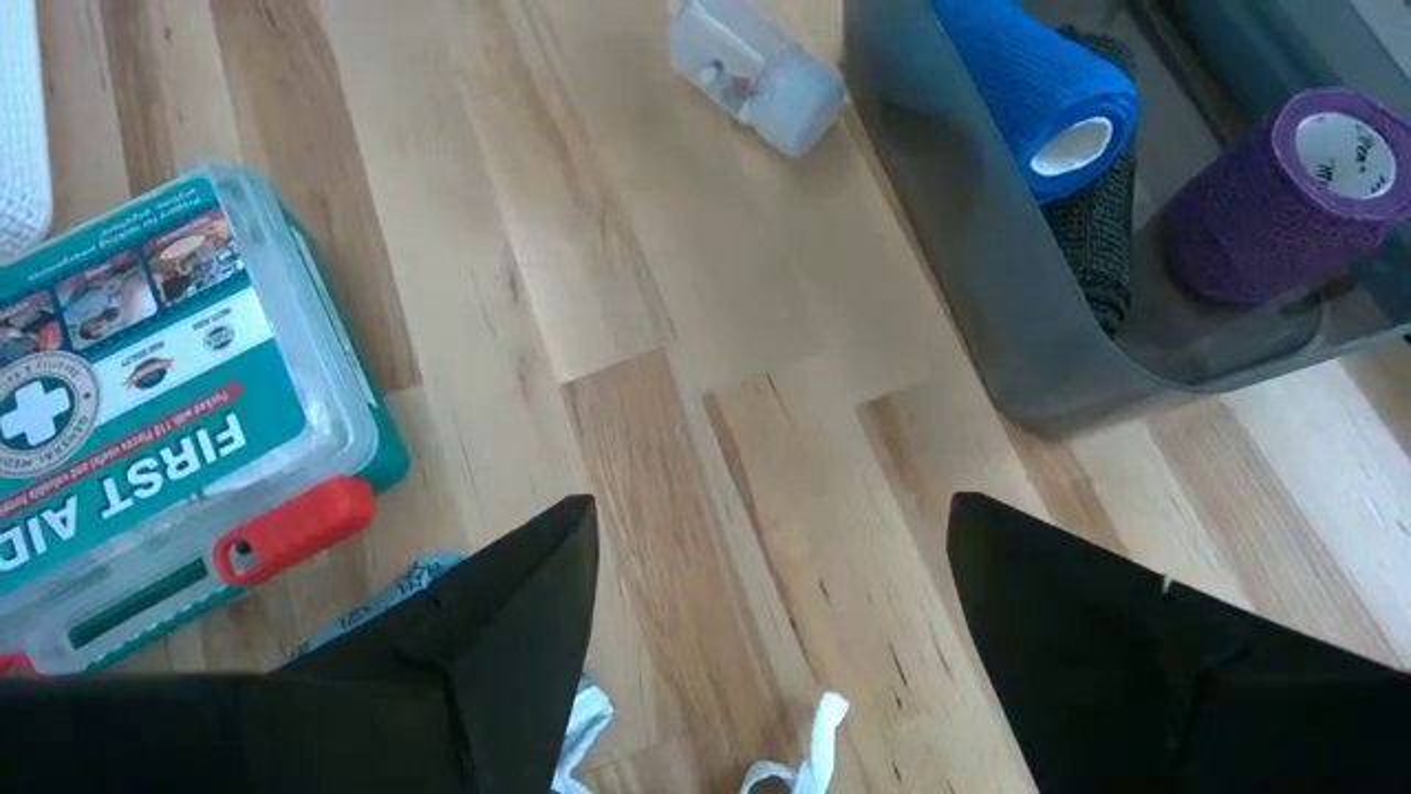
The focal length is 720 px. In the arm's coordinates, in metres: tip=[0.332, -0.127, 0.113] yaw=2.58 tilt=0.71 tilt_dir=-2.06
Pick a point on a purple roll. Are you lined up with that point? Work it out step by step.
Purple roll: at (1295, 206)
Going straight down, the gripper lands at: (778, 593)
Gap right in the image ≈ 0.148 m
Gap up in the image ≈ 0.100 m
Image right, in the arm's axes = (cos(yaw), sin(yaw)) = (cos(2.58), sin(2.58)) = (-0.846, 0.533)
Image up, in the arm's axes = (-sin(yaw), cos(yaw)) = (-0.533, -0.846)
Move = gap right * image right + gap up * image up = 0.148 * (-0.846, 0.533) + 0.100 * (-0.533, -0.846) = (-0.179, -0.006) m
Goal = tip + move = (0.332, -0.127) + (-0.179, -0.006) = (0.153, -0.133) m
Distance to move = sqrt((-0.179)^2 + (-0.006)^2) = 0.179 m
Lined up (within 0.02 m)? 0.179 >= 0.02, so no
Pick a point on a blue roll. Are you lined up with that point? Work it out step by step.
Blue roll: at (1061, 98)
Going straight down, the gripper lands at: (778, 593)
Gap right in the image ≈ 0.076 m
Gap up in the image ≈ 0.118 m
Image right, in the arm's axes = (cos(yaw), sin(yaw)) = (cos(2.58), sin(2.58)) = (-0.846, 0.533)
Image up, in the arm's axes = (-sin(yaw), cos(yaw)) = (-0.533, -0.846)
Move = gap right * image right + gap up * image up = 0.076 * (-0.846, 0.533) + 0.118 * (-0.533, -0.846) = (-0.127, -0.059) m
Goal = tip + move = (0.332, -0.127) + (-0.127, -0.059) = (0.205, -0.186) m
Distance to move = sqrt((-0.127)^2 + (-0.059)^2) = 0.140 m
Lined up (within 0.02 m)? 0.140 >= 0.02, so no
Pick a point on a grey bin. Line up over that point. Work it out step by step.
Grey bin: at (1070, 378)
Going straight down, the gripper lands at: (778, 593)
Gap right in the image ≈ 0.077 m
Gap up in the image ≈ 0.050 m
Image right, in the arm's axes = (cos(yaw), sin(yaw)) = (cos(2.58), sin(2.58)) = (-0.846, 0.533)
Image up, in the arm's axes = (-sin(yaw), cos(yaw)) = (-0.533, -0.846)
Move = gap right * image right + gap up * image up = 0.077 * (-0.846, 0.533) + 0.050 * (-0.533, -0.846) = (-0.092, -0.001) m
Goal = tip + move = (0.332, -0.127) + (-0.092, -0.001) = (0.240, -0.128) m
Distance to move = sqrt((-0.092)^2 + (-0.001)^2) = 0.092 m
Lined up already (within 0.02 m)? 0.092 >= 0.02, so no
